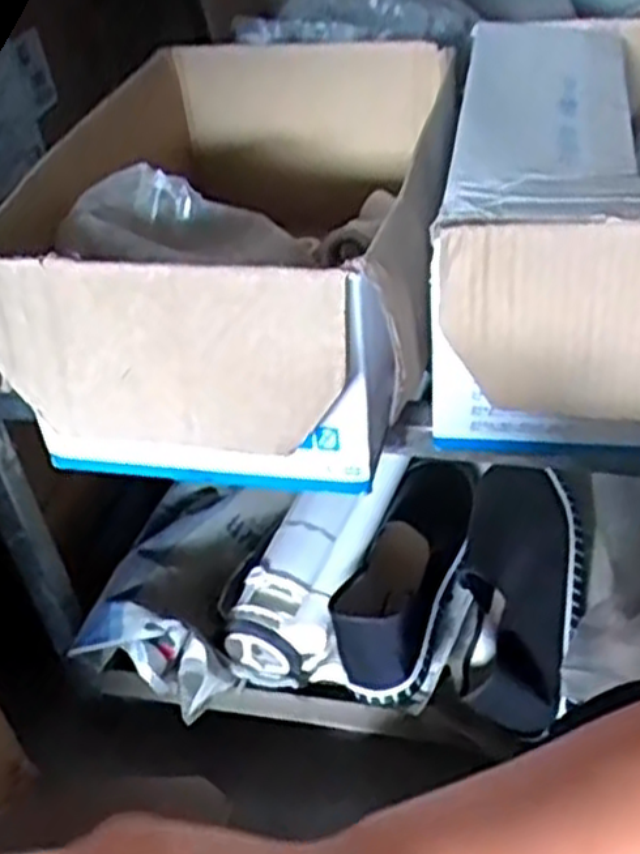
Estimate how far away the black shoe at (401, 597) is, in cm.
84.7
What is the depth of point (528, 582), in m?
0.780
